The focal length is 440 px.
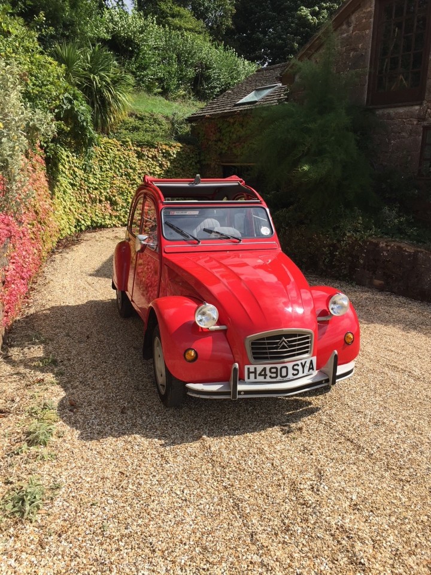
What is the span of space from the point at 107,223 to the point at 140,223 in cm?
944

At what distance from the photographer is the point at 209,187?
5.68 meters

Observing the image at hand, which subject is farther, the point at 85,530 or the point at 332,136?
the point at 332,136

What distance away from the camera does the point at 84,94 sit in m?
12.6

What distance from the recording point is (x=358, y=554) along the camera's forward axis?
248cm

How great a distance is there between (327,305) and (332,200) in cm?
584

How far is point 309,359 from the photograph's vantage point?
3697mm

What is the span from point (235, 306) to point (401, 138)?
8728 mm

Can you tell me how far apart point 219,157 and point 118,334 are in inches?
514

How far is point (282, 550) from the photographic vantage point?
2502 mm

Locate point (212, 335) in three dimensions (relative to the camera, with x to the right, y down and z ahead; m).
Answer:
(-0.02, 0.39, 3.61)

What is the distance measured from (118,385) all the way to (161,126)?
17.0m

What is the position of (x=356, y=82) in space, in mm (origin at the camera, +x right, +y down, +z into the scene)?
(3247, -4722, 10148)

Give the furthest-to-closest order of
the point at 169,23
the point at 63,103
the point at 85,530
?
1. the point at 169,23
2. the point at 63,103
3. the point at 85,530

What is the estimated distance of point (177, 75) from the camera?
26.6 metres

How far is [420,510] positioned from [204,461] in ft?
4.85

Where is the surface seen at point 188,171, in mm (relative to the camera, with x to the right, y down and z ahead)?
(-1086, -4617, 17562)

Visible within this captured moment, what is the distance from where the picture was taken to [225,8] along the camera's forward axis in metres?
35.9

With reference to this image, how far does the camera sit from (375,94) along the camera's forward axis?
1080 cm

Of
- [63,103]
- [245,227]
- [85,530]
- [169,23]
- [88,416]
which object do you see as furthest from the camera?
[169,23]

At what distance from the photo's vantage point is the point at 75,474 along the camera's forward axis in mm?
3102

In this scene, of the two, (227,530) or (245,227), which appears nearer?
(227,530)

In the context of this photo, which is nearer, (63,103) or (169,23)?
(63,103)
